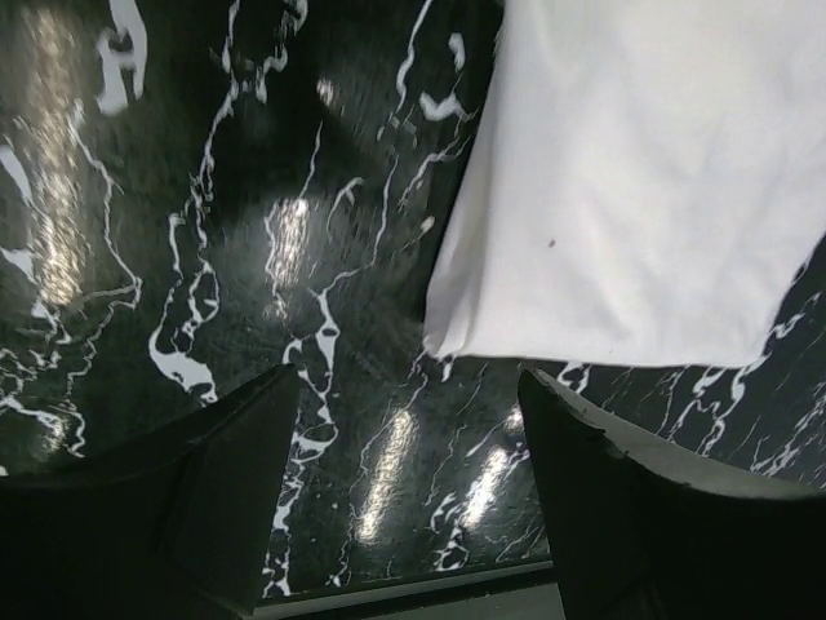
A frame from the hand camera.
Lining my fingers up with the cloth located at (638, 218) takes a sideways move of 104 mm right.
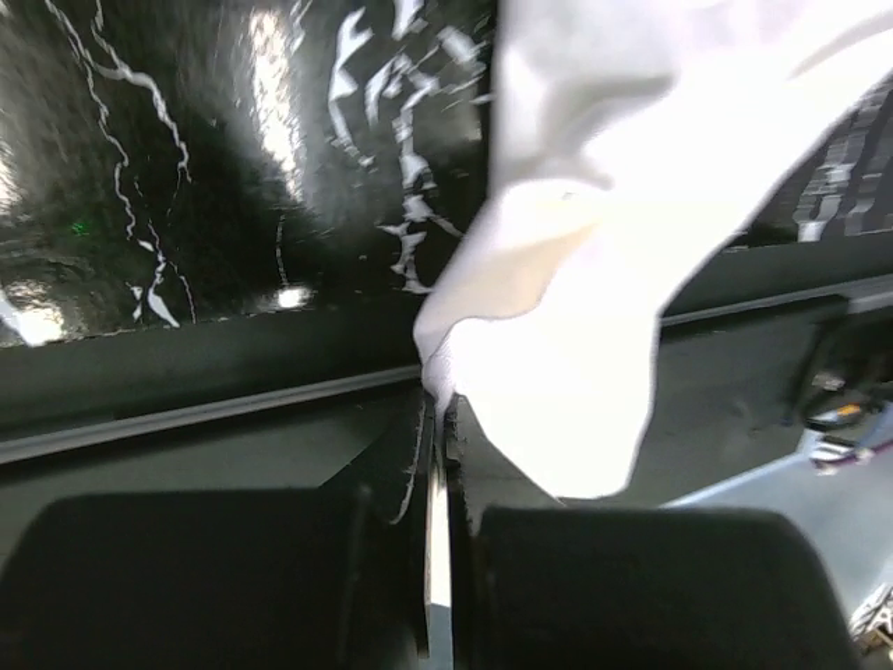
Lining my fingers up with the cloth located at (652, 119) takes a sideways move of 59 mm right.
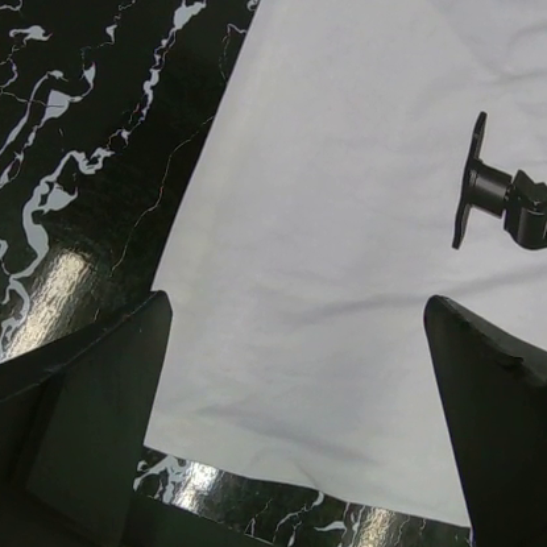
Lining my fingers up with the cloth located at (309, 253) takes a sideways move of 5 mm right.
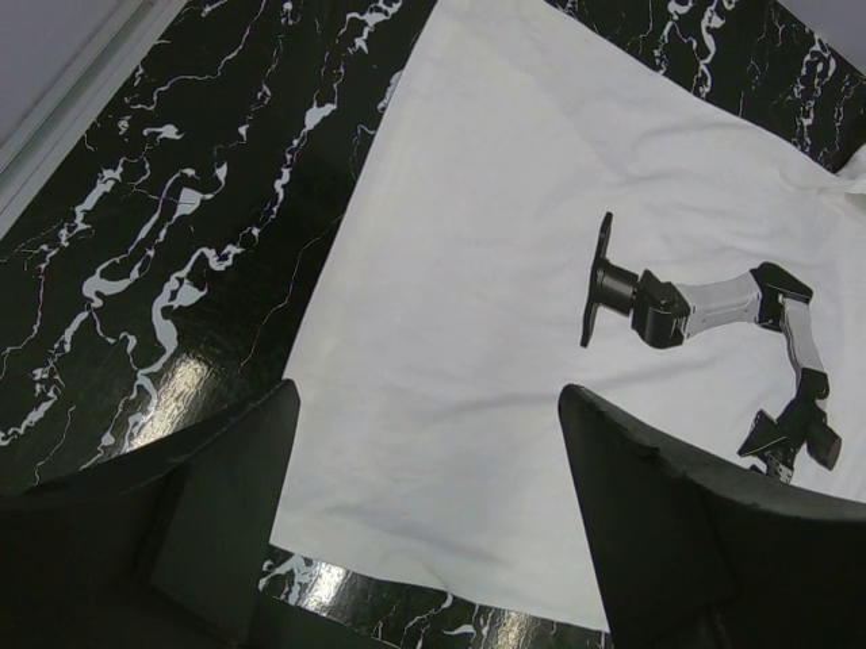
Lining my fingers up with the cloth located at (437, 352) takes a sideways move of 3 mm right.
